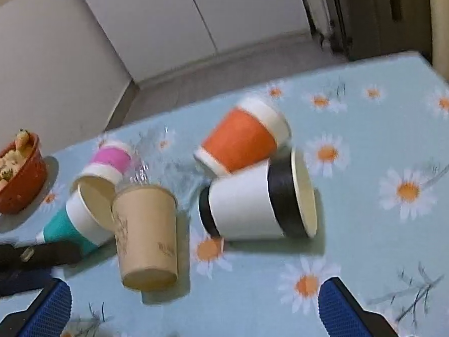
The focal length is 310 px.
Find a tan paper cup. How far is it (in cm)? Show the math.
Location: (144, 211)
Edge pixels: (143, 185), (146, 290)
Size in pixels = sqrt((146 - 143)^2 + (290 - 185)^2) = 105 px
Actual size ≈ 10.0 cm
Distance = focal length * actual size / size in pixels = 310 * 10.0 / 105 = 29.5 cm
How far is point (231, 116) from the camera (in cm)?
31.7
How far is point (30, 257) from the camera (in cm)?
15.8
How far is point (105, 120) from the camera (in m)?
1.429
